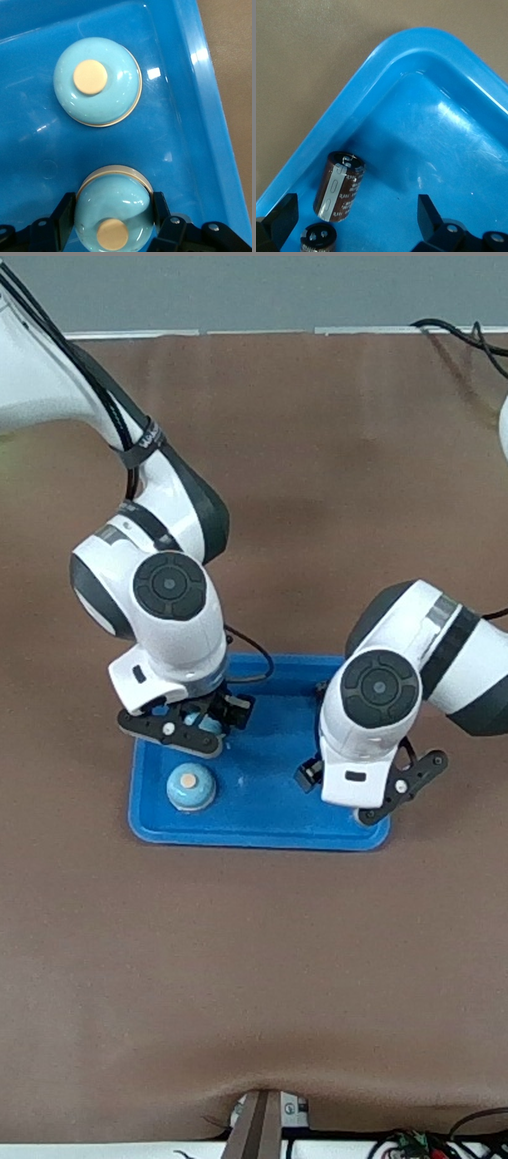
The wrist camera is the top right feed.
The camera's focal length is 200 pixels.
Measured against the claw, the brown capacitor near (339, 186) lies left.
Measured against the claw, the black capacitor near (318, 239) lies left.
